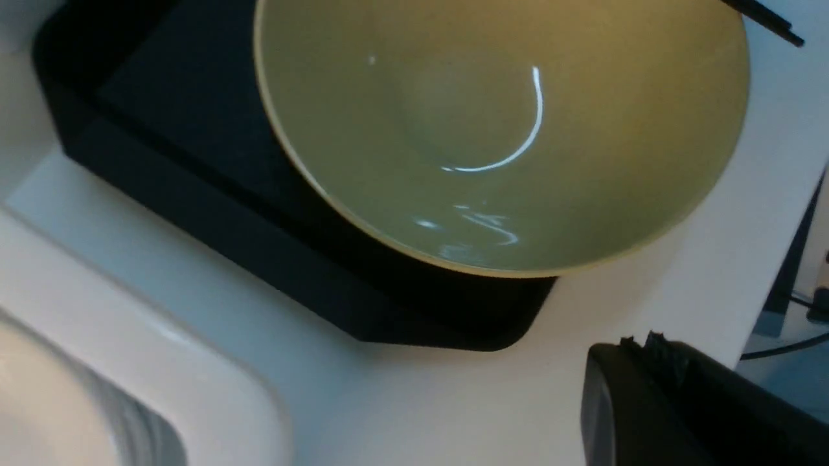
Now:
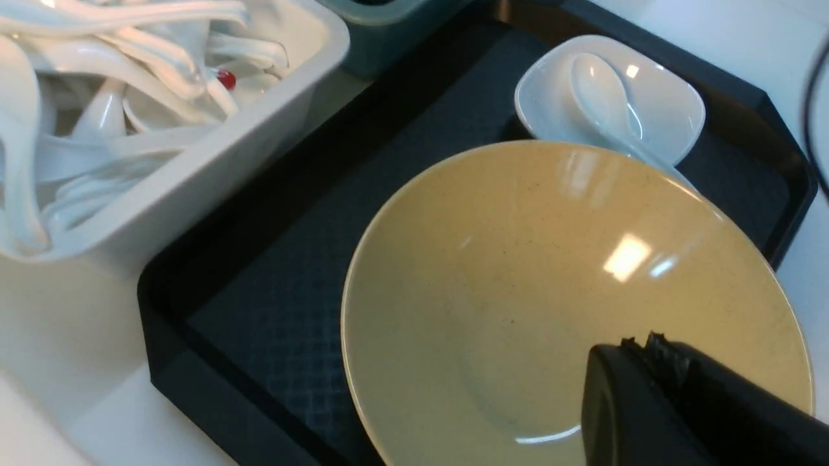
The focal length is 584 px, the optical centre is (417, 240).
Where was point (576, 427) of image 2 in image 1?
[517, 161]
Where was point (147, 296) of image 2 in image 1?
[44, 68]
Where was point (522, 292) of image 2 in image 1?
[457, 31]
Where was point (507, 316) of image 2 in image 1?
[443, 58]
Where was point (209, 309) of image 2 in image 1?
[115, 78]
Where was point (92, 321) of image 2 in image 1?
out of view
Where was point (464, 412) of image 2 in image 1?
[403, 156]
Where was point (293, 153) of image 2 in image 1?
out of view
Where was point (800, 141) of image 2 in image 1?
out of view
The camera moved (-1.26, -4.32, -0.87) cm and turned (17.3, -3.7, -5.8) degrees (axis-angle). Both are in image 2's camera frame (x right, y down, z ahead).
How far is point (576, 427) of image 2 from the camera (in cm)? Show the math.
In image 1: (517, 161)
Lens distortion: small
Corrected for the turn = (517, 161) rotated by (-17.3, 3.7, 5.8) degrees = (556, 351)
Disparity in y = 351 - 427 = -76 px
Pixels from centre = 351 - 240 = 111 px
Depth = (focal length * move down - pixels from centre * move ahead) / disparity = (584 * (-4.32) - 111 * (-0.87)) / (-76) = (-2522.88 - (-96.57)) / (-76) = -2426.31 / (-76) = 31.9 cm
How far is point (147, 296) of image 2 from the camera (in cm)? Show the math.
In image 1: (44, 68)
Lens distortion: small
Corrected for the turn = (44, 68) rotated by (-17.3, 3.7, 5.8) degrees = (120, 220)
Disparity in y = 220 - 296 = -76 px
Pixels from centre = 220 - 240 = -20 px
Depth = (focal length * move down - pixels from centre * move ahead) / disparity = (584 * (-4.32) - (-20) * (-0.87)) / (-76) = (-2522.88 - 17.4) / (-76) = -2540.28 / (-76) = 33.4 cm
